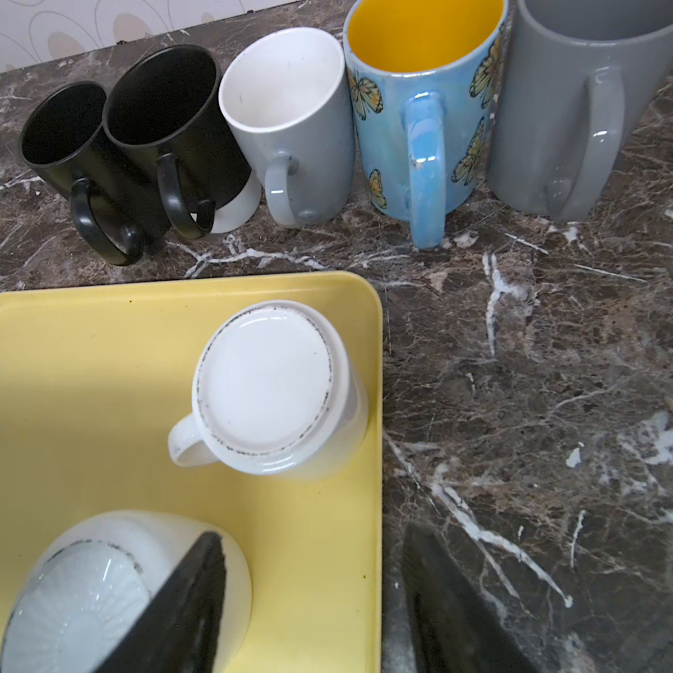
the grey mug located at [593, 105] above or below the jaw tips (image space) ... above
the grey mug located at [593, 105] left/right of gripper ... right
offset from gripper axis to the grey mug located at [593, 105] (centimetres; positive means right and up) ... (13, 10)
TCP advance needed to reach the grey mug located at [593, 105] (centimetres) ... 13
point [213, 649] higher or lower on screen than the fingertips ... lower
